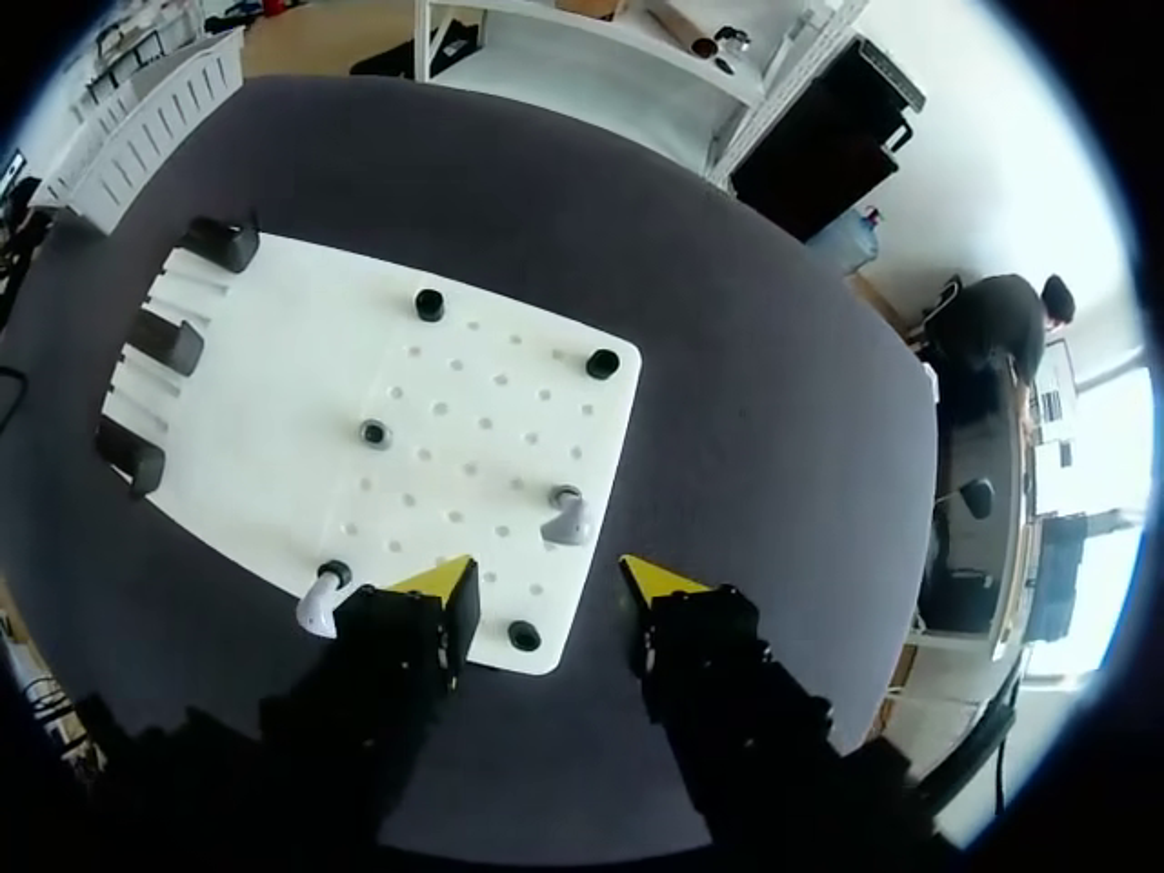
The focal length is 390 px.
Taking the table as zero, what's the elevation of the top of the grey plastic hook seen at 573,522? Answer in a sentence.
Measured up from the table, the highest point of the grey plastic hook seen at 573,522 is at 4.1 centimetres.
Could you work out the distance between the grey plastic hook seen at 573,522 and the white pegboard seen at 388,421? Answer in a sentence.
The direct distance between the grey plastic hook seen at 573,522 and the white pegboard seen at 388,421 works out to 8.8 centimetres.
